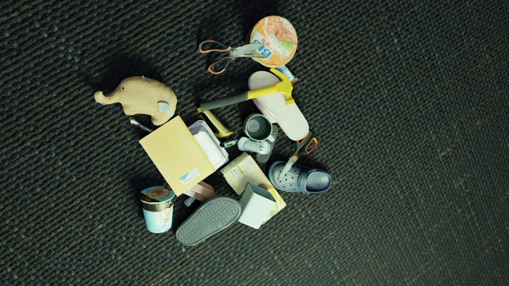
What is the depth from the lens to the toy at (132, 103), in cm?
106.4
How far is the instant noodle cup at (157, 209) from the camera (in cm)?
115.0
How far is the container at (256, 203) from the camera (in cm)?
118.3
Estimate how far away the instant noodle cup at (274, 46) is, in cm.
113.1
